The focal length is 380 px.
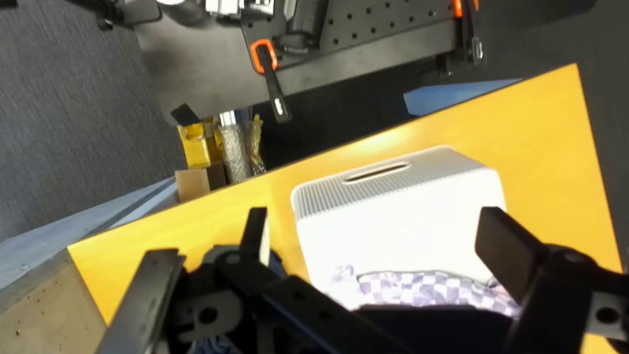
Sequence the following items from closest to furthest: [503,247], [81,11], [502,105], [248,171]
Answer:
[503,247] → [502,105] → [248,171] → [81,11]

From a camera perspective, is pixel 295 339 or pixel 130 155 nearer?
pixel 295 339

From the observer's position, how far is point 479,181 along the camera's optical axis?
49.7 centimetres

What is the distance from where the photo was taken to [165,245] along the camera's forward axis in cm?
66.5

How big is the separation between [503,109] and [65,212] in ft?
5.005

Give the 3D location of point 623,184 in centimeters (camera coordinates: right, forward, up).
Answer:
(115.2, 146.0, -3.0)

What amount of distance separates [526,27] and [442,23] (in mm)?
108

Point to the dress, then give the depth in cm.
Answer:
[427,288], 52.7 cm

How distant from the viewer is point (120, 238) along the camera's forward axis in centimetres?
66.2

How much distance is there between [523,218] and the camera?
0.679 metres

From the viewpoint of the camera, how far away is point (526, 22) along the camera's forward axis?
51.0cm

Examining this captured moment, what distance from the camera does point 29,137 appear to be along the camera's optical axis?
1389 millimetres

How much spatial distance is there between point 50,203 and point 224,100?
128.5 centimetres

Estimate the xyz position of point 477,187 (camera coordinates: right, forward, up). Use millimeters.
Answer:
(210, 498, -14)

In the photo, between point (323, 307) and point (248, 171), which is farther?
point (248, 171)

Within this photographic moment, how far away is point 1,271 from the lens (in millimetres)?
703

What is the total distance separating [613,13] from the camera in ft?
4.463

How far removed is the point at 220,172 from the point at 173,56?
569mm

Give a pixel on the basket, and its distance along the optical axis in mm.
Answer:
(390, 233), 512 mm
